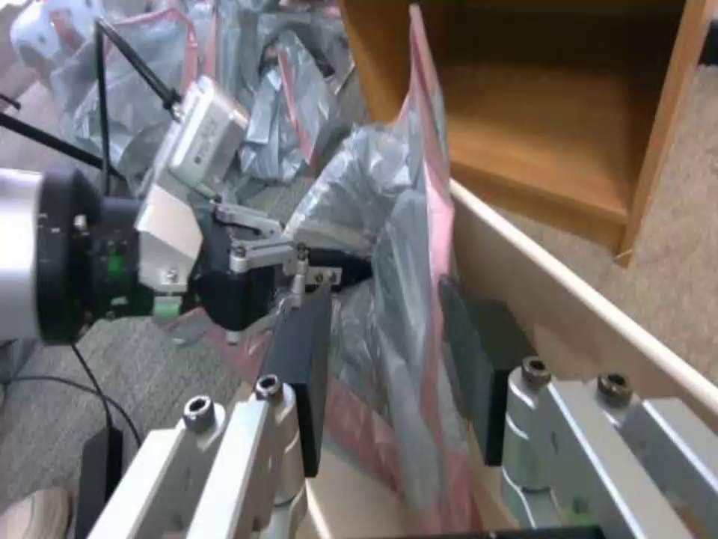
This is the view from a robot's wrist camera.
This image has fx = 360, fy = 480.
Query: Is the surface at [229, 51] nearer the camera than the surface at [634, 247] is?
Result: nope
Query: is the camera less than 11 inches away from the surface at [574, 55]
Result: nope
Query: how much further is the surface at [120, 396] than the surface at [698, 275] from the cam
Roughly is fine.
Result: around 9 inches
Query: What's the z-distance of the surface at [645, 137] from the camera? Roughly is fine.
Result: around 19 inches
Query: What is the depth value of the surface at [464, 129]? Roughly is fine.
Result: around 24 inches
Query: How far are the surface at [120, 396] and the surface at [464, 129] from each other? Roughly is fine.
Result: around 28 inches
